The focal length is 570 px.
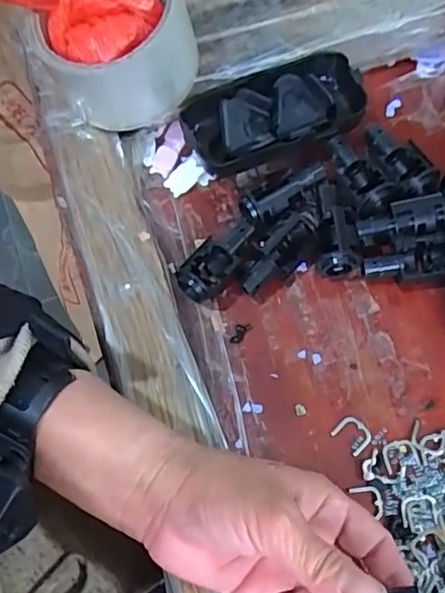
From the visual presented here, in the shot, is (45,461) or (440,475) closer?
(45,461)

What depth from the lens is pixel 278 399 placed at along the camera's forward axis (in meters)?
0.316

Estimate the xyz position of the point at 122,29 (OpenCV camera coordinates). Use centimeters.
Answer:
(-5.3, -14.1, 33.5)

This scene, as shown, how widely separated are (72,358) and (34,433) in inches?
1.49

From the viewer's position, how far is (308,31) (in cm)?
37.8

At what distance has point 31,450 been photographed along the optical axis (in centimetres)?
25.1

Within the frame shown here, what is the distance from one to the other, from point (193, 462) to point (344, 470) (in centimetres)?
10.4

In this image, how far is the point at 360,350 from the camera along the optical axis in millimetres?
326

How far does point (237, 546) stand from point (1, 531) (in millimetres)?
98

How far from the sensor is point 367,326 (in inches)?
13.10

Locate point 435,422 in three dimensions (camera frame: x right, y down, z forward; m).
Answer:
(0.118, 0.071, 0.306)

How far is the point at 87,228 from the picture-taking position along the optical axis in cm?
35.0

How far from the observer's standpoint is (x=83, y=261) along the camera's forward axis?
1.100 ft

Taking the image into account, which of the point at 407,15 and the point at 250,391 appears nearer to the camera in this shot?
the point at 250,391

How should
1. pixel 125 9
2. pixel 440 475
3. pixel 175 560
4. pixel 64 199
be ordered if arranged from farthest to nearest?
1. pixel 64 199
2. pixel 125 9
3. pixel 440 475
4. pixel 175 560

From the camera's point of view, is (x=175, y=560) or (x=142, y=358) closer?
(x=175, y=560)

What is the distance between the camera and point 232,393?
1.048 feet

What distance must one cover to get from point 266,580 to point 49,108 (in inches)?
12.06

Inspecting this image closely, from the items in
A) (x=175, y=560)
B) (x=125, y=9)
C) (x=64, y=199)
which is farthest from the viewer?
(x=64, y=199)

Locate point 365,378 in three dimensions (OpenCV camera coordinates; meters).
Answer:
(0.081, 0.048, 0.319)

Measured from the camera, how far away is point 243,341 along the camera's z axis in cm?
32.8

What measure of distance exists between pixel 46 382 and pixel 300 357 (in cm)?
14.3

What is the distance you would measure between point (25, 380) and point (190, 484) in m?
0.087
